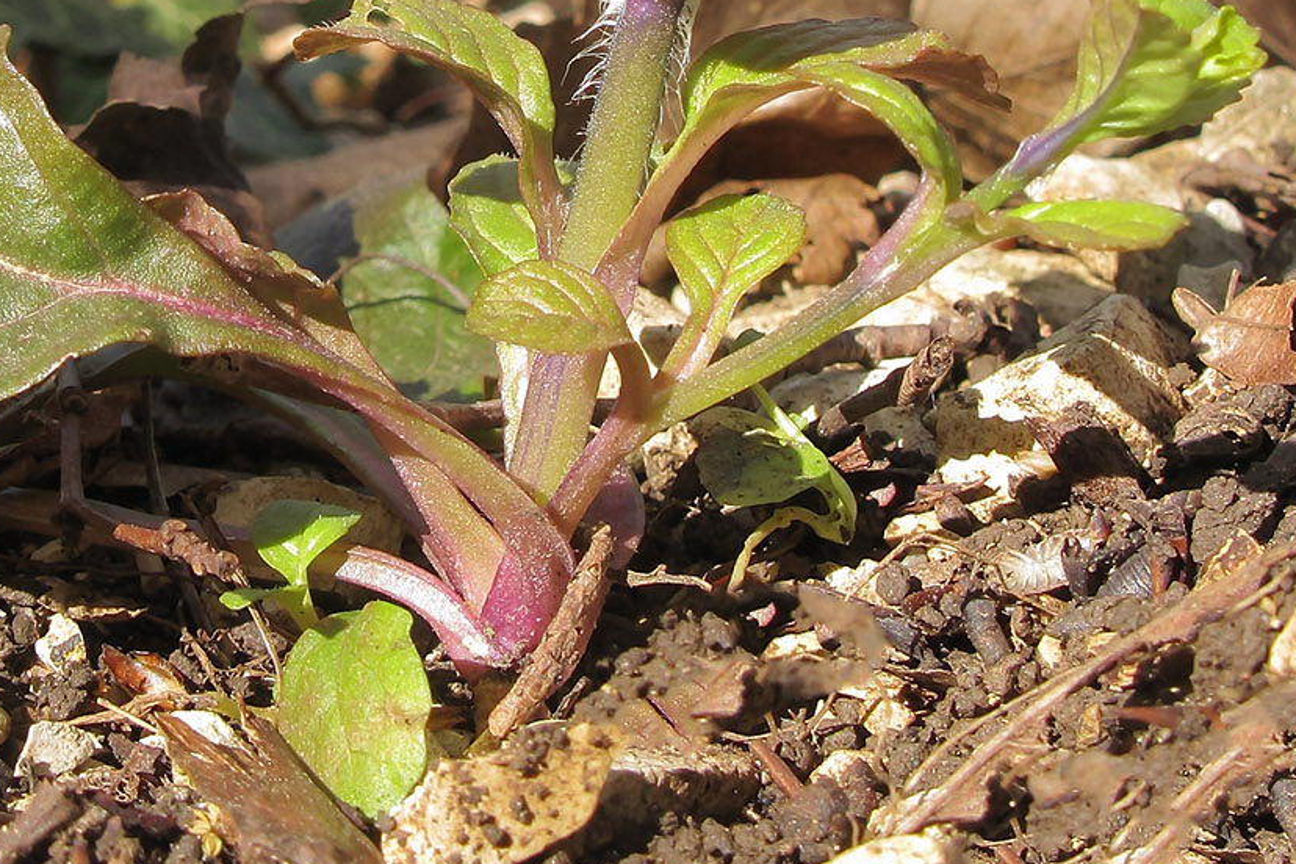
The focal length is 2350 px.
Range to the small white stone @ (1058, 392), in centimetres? 19.2 centimetres
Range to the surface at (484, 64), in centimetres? 17.6 centimetres
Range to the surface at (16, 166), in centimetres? 17.4 centimetres
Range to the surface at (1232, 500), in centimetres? 18.1 centimetres
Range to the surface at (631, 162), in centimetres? 17.5 centimetres
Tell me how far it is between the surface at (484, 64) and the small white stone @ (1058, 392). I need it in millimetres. 57 millimetres
